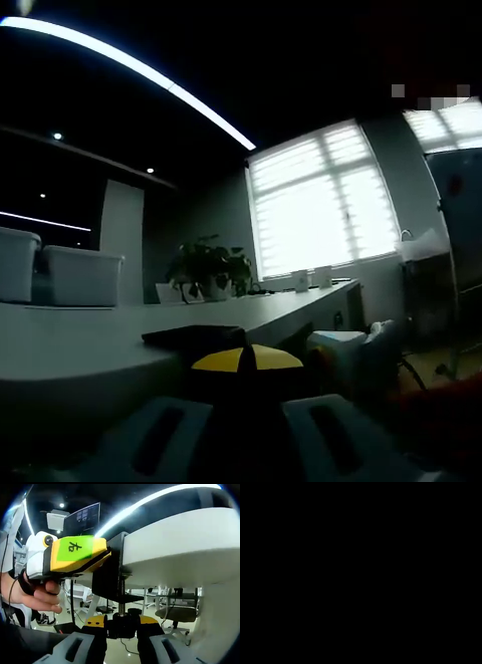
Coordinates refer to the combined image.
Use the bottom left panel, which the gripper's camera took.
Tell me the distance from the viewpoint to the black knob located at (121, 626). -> 3.2 inches.
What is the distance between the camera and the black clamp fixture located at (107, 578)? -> 2.8 inches.
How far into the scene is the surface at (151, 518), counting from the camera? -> 88.3 inches.
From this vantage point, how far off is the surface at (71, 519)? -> 30.6 inches.
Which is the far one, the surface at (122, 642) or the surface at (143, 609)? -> The surface at (143, 609).
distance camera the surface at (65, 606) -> 62.0 inches.
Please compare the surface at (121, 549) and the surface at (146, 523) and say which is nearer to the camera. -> The surface at (121, 549).
